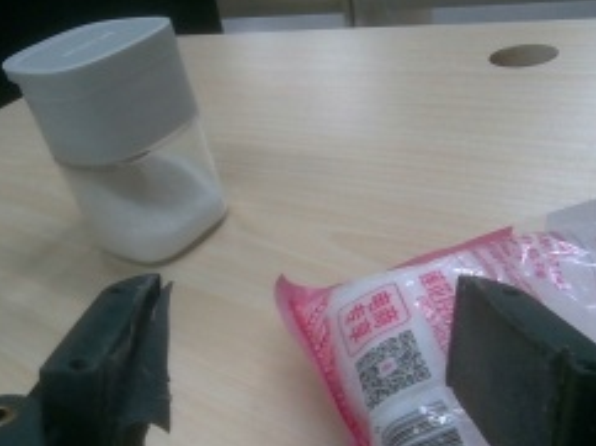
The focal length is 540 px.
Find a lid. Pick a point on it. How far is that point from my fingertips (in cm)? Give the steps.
Where the fingertips would meet: pixel (300, 305), depth ≈ 11.2 cm
Lid: pixel (99, 77), depth ≈ 24.5 cm
Ahead = object depth - fingertip depth = 24.5 - 11.2 = 13.3 cm
Right of the fingertips ≈ -8.1 cm
Down from the fingertips ≈ -9.6 cm
Total distance = sqrt(ahead^2 + right^2 + down^2) = sqrt(13.3^2 + (-8.1)^2 + (-9.6)^2) = 18.3 cm
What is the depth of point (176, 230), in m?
0.30
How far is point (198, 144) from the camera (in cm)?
29.7
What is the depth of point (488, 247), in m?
0.19
